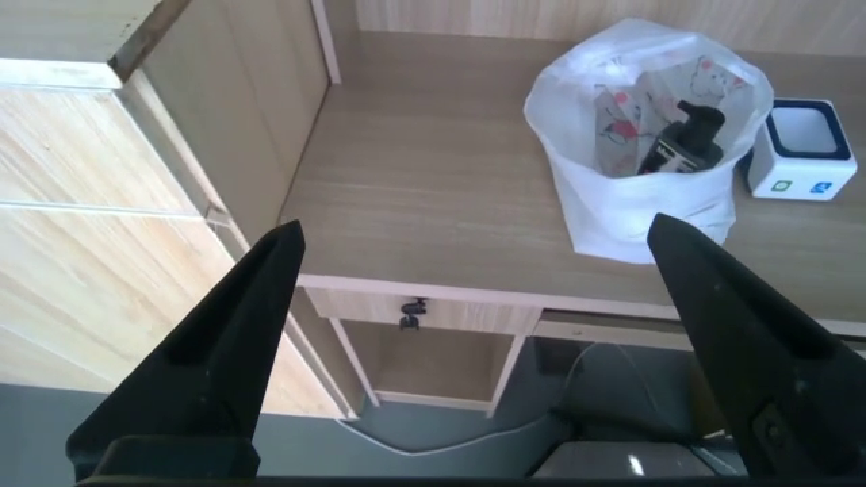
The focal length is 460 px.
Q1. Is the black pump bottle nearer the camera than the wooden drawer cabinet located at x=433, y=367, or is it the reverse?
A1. The black pump bottle

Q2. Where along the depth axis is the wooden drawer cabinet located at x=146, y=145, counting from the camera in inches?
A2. About 12.4 in

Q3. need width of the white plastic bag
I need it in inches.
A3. About 9.3 in

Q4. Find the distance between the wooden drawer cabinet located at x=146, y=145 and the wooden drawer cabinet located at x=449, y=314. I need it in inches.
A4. About 13.9 in

